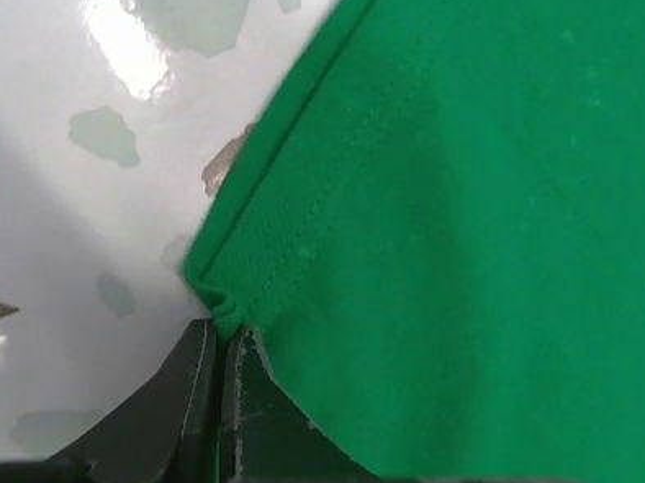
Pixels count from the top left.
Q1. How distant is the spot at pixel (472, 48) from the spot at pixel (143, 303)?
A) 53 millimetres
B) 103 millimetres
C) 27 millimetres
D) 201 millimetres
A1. B) 103 millimetres

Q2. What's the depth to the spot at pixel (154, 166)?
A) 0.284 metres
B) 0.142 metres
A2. B) 0.142 metres

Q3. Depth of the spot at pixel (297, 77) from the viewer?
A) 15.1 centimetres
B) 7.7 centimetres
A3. A) 15.1 centimetres

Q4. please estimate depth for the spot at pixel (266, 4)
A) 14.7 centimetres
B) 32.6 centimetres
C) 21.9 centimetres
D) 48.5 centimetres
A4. A) 14.7 centimetres

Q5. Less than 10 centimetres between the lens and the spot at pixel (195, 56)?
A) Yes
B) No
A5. B) No

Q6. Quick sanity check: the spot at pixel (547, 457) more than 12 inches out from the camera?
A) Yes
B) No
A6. B) No

